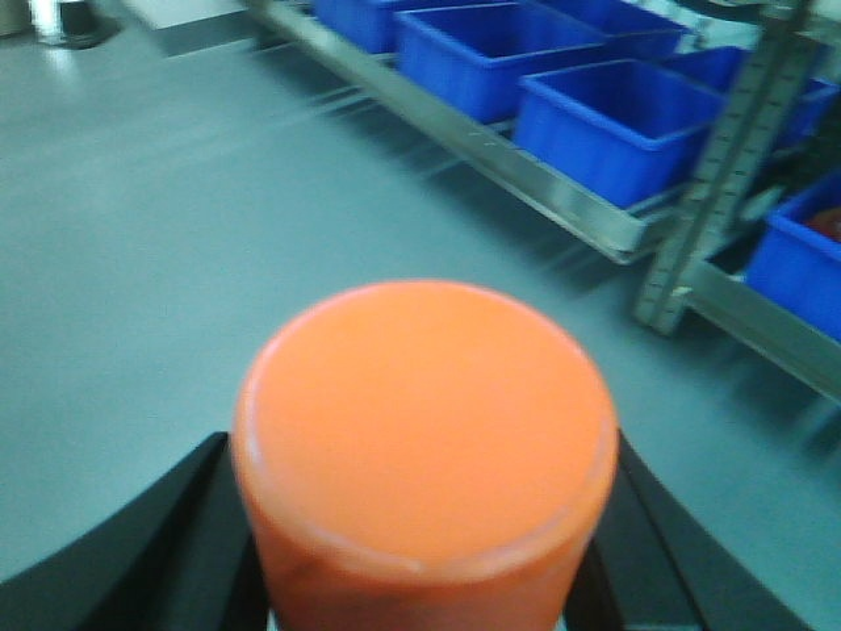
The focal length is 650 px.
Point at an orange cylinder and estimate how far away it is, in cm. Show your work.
Position in the image: (423, 421)
Opposite edges: (231, 455), (616, 455)
Size in pixels = 616 - 231 = 385 px
Real size ≈ 5.1 cm
Distance from the camera = focal length × real size / size in pixels = 650 × 5.1 / 385 = 8.6 cm
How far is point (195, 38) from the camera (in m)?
2.542
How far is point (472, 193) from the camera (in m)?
1.969
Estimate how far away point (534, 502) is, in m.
0.081
